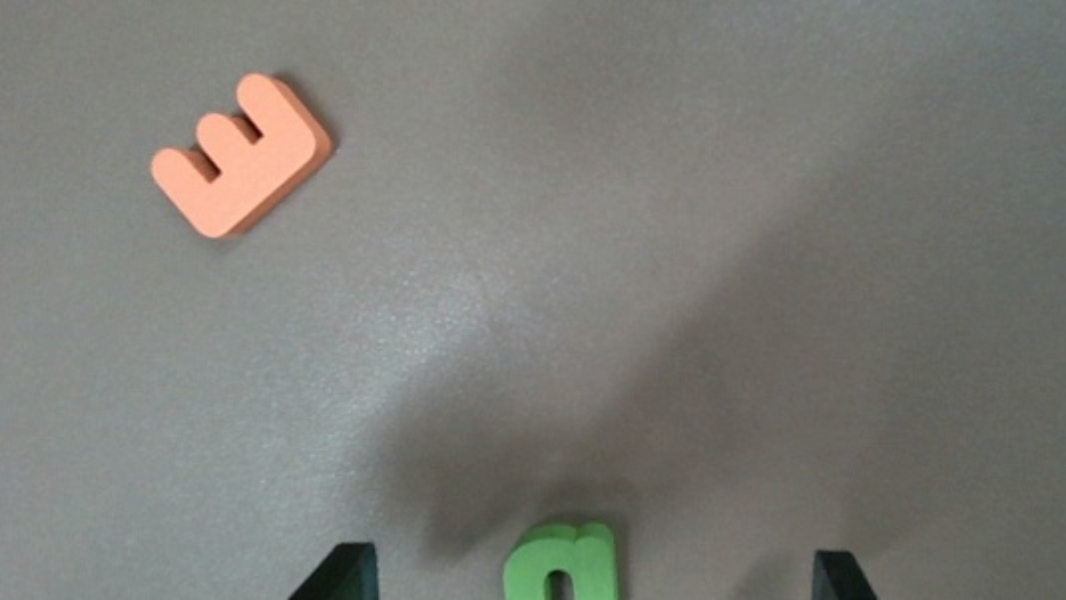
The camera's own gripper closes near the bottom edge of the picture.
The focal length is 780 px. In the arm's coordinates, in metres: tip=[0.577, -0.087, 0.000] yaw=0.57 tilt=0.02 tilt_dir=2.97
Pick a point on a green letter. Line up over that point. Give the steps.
Green letter: at (582, 553)
Where the gripper would land: (595, 589)
Error right in the image ≈ -0.001 m
Error up in the image ≈ 0.009 m
Image right, in the arm's axes = (cos(yaw), sin(yaw)) = (cos(0.57), sin(0.57)) = (0.842, 0.540)
Image up, in the arm's axes = (-sin(yaw), cos(yaw)) = (-0.540, 0.842)
Move = error right × image right + error up × image up = -0.001 × (0.842, 0.540) + 0.009 × (-0.540, 0.842) = (-0.006, 0.007) m
Target = tip + move = (0.577, -0.087) + (-0.006, 0.007) = (0.571, -0.080) m
Length of the move = √((-0.006)² + 0.007²) = 0.009 m
Lined up to begin with (within 0.02 m)? 0.009 < 0.02, so yes
